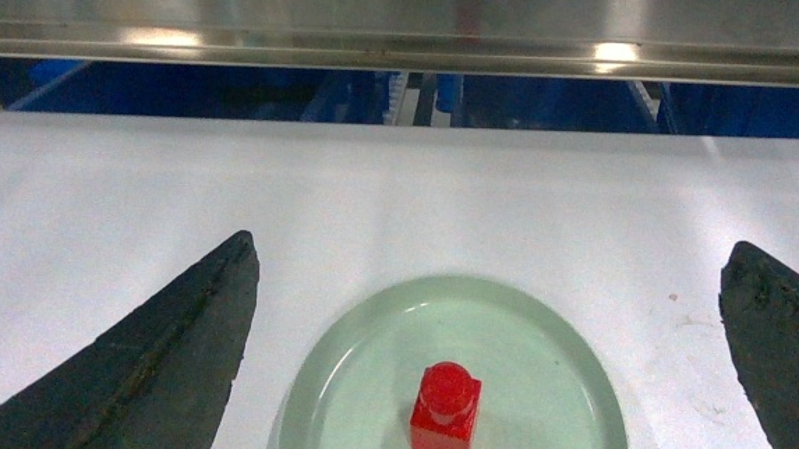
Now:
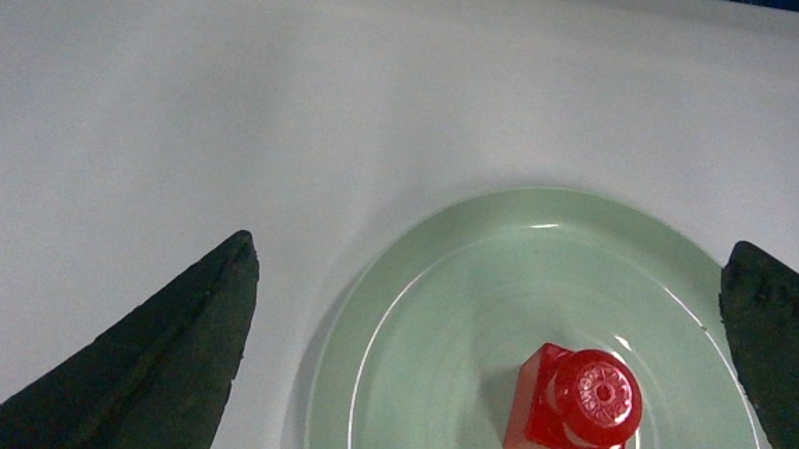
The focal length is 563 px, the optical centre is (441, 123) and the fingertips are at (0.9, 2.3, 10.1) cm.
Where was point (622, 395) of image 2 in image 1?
[462, 386]
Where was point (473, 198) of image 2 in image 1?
[396, 286]
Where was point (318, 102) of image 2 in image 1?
[299, 234]
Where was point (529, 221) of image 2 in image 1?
[436, 300]
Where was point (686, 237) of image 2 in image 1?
[539, 300]
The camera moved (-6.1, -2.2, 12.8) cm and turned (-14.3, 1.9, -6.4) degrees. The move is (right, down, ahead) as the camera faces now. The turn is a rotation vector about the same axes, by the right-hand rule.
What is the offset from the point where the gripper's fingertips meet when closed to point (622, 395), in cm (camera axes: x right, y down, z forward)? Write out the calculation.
Same point in image 1: (462, 386)
Lens distortion: small
Without the rotation = (462, 386) rotated by (14.3, -1.9, 6.4) degrees = (423, 230)
Shift in x = 423 - 622 = -199 px
Pixels from centre = 423 - 441 = -18 px
Depth = (focal length * move right - pixels from centre * move ahead) / shift = (563 * (-6.1) - (-18) * 12.8) / (-199) = (-3434.3 - (-230.4)) / (-199) = -3203.9 / (-199) = 16.1 cm
Right of the camera = (x - centre x) * depth / focal length = (622 - 441) * 16.1 / 563 = 5.2 cm
Down from the camera = (y - centre y) * depth / focal length = (395 - 123) * 16.1 / 563 = 7.8 cm
Offset = (right, down, depth) - fingertips = (5.2, 7.8, 16.1) - (0.9, 2.3, 10.1) = (4.3, 5.5, 6.0) cm
If I closed now, would that point be between the fingertips? no
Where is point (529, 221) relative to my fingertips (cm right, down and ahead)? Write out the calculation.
Same point in image 1: (436, 300)
Lens distortion: small
Without the rotation = (436, 300) rotated by (14.3, -1.9, 6.4) degrees = (407, 152)
Shift in x = 407 - 529 = -122 px
Pixels from centre = 407 - 441 = -34 px
Depth = (focal length * move right - pixels from centre * move ahead) / shift = (563 * (-6.1) - (-34) * 12.8) / (-122) = (-3434.3 - (-435.2)) / (-122) = -2999.1 / (-122) = 24.6 cm
Right of the camera = (x - centre x) * depth / focal length = (529 - 441) * 24.6 / 563 = 3.8 cm
Down from the camera = (y - centre y) * depth / focal length = (221 - 123) * 24.6 / 563 = 4.3 cm
Offset = (right, down, depth) - fingertips = (3.8, 4.3, 24.6) - (0.9, 2.3, 10.1) = (2.9, 2.0, 14.5) cm
If I closed now, would that point be between the fingertips? no
